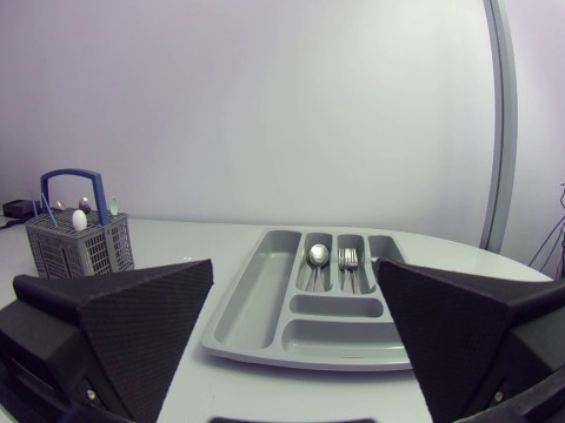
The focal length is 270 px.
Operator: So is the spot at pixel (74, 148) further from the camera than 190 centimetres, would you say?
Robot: no
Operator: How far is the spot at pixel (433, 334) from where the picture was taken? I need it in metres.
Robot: about 0.06 metres
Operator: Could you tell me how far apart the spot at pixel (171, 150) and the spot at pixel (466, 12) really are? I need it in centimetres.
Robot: about 116 centimetres
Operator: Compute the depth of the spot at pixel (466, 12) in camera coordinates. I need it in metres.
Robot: about 0.59 metres
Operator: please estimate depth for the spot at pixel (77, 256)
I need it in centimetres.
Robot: about 34 centimetres
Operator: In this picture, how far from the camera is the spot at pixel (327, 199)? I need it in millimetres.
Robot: about 801 millimetres
